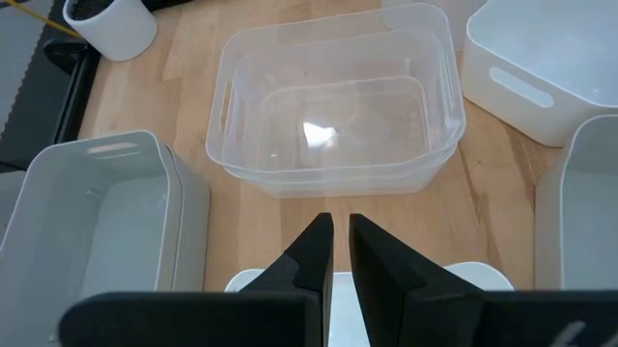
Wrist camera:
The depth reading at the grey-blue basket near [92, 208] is 33.8 cm.
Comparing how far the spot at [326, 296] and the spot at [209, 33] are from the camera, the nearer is the spot at [326, 296].
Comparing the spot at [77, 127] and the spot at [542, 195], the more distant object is the spot at [77, 127].
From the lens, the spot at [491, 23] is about 29.3 cm away.
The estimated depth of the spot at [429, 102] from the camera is 32.4 cm.
